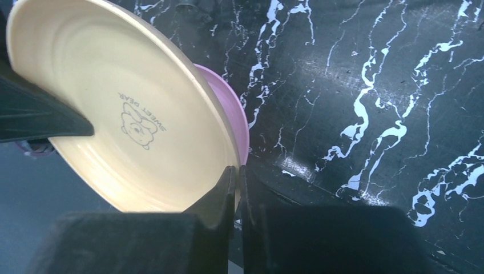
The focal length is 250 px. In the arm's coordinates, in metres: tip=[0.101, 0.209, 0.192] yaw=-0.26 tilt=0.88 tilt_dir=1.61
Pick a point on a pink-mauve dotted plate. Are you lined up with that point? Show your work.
Pink-mauve dotted plate: pixel (226, 94)
Spot straight below the gripper: (281, 146)
Error right in the picture: about -0.067 m
Error up in the picture: about 0.067 m
Picture right, in the arm's axes = (cos(yaw), sin(yaw)) = (cos(-0.26), sin(-0.26)) = (0.966, -0.257)
Picture up, in the arm's axes = (-sin(yaw), cos(yaw)) = (0.257, 0.966)
Move = error right * picture right + error up * picture up = -0.067 * (0.966, -0.257) + 0.067 * (0.257, 0.966) = (-0.048, 0.082) m
Goal = tip + move = (0.101, 0.209) + (-0.048, 0.082) = (0.053, 0.291) m
Distance to move = sqrt((-0.048)^2 + 0.082^2) = 0.095 m
Lined up (within 0.02 m)? 0.095 >= 0.02, so no
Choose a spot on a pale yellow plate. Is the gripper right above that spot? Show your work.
Pale yellow plate: pixel (88, 51)
Spot straight below the gripper: (281, 146)
Error right in the picture: about -0.104 m
Error up in the picture: about 0.078 m
Picture right, in the arm's axes = (cos(yaw), sin(yaw)) = (cos(-0.26), sin(-0.26)) = (0.966, -0.257)
Picture up, in the arm's axes = (-sin(yaw), cos(yaw)) = (0.257, 0.966)
Move = error right * picture right + error up * picture up = -0.104 * (0.966, -0.257) + 0.078 * (0.257, 0.966) = (-0.080, 0.102) m
Goal = tip + move = (0.101, 0.209) + (-0.080, 0.102) = (0.021, 0.311) m
Distance to move = sqrt((-0.080)^2 + 0.102^2) = 0.130 m
Lined up (within 0.02 m)? 0.130 >= 0.02, so no
